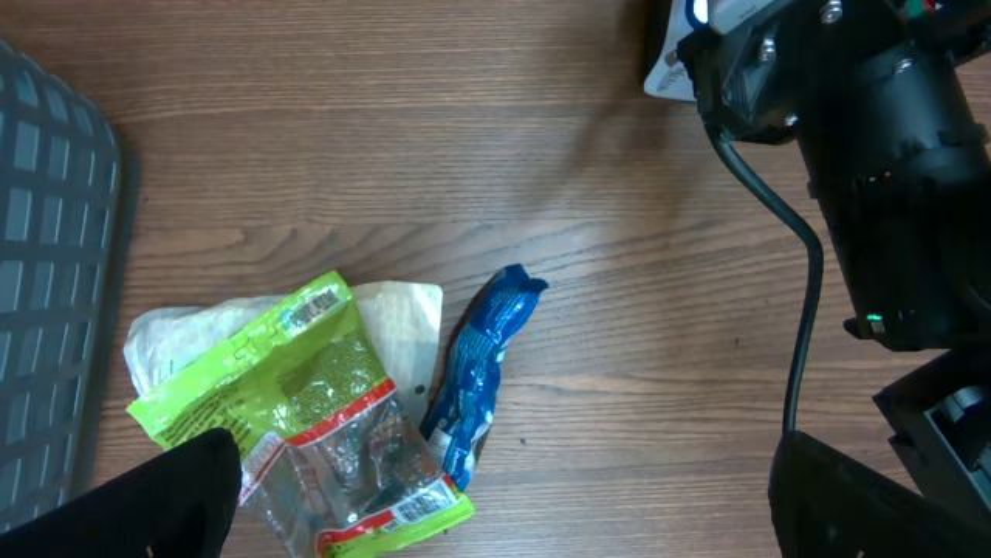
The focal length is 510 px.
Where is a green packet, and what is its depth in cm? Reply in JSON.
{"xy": [349, 489], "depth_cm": 31.8}
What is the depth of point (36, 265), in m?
0.267
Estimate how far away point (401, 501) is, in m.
0.323
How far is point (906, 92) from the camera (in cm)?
18.8
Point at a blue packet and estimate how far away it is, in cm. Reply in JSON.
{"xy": [459, 417], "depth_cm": 34.6}
